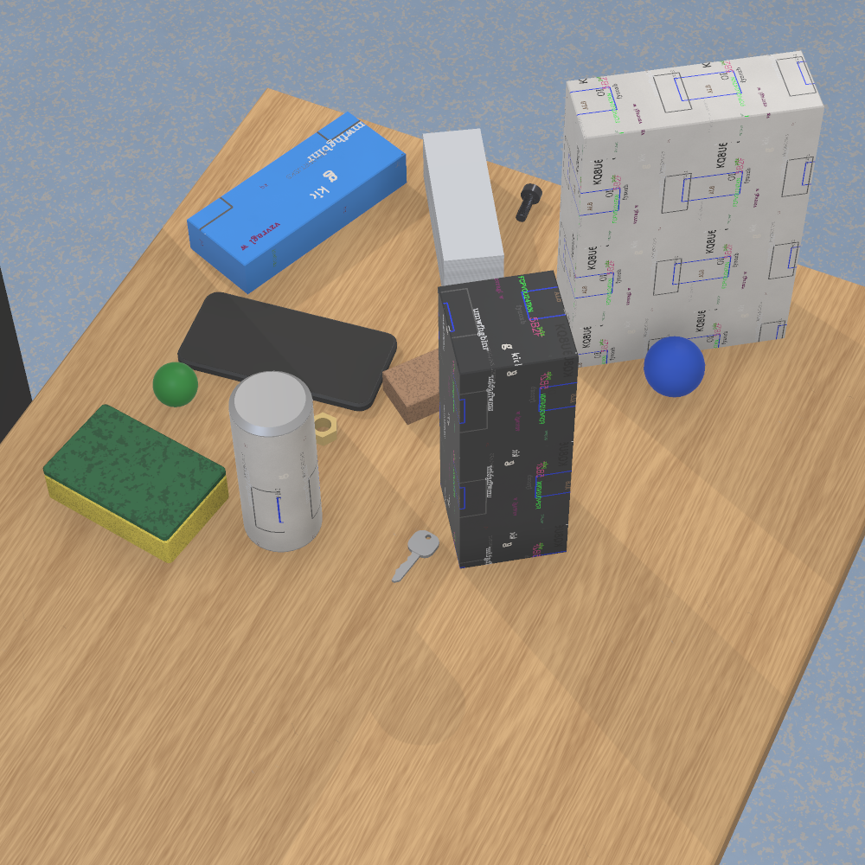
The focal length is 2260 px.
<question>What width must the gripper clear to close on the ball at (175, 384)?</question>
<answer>about 0.03 metres</answer>
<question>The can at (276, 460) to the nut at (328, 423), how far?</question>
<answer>about 0.15 metres</answer>
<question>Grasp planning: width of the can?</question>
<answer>about 0.05 metres</answer>
